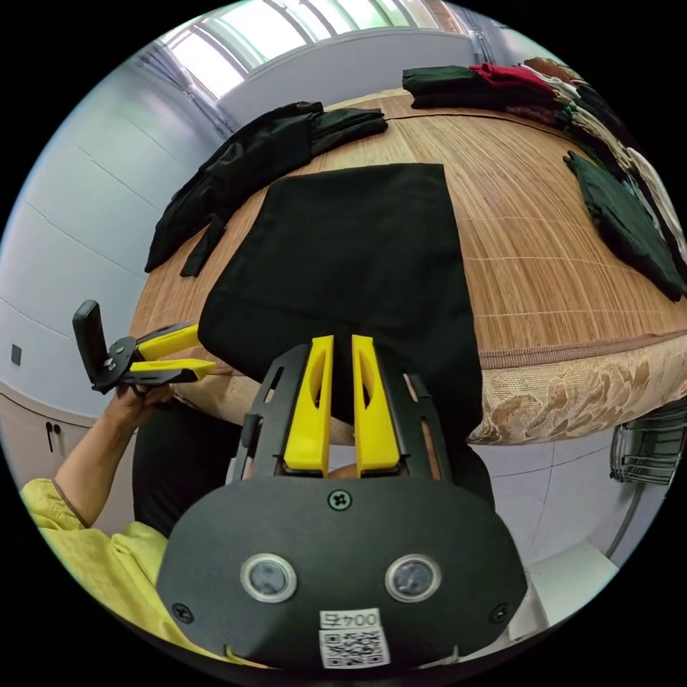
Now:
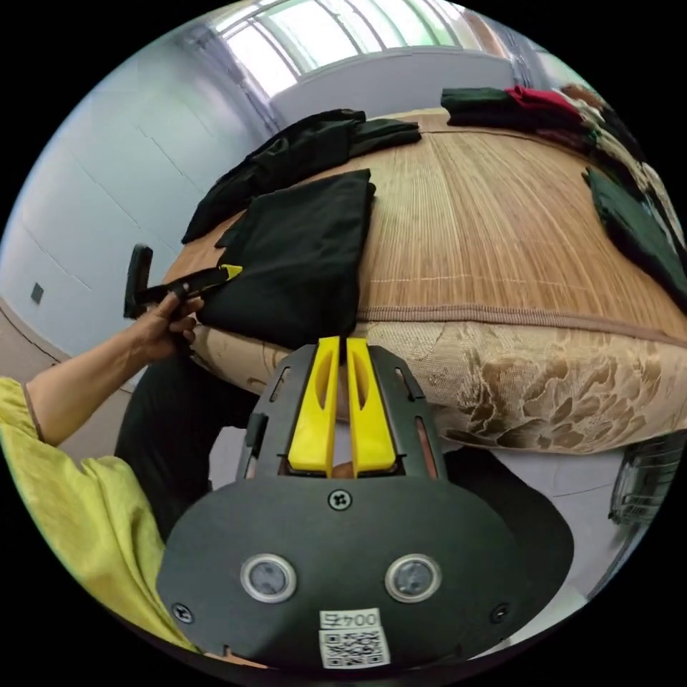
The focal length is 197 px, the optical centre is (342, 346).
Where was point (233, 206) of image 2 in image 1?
[193, 224]
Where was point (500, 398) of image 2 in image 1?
[506, 432]
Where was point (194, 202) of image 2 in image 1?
[153, 223]
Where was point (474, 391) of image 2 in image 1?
[484, 430]
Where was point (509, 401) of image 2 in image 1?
[513, 432]
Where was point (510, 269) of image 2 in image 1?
[515, 299]
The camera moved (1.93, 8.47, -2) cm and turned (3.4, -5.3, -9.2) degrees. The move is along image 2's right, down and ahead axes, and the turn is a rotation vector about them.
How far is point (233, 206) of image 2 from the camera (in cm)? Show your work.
Match in image 1: (193, 224)
Lens distortion: too large to triangulate
Depth ≈ 70.5 cm
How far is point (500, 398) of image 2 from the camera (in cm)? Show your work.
Match in image 1: (506, 432)
Lens distortion: too large to triangulate
Depth ≈ 16.6 cm
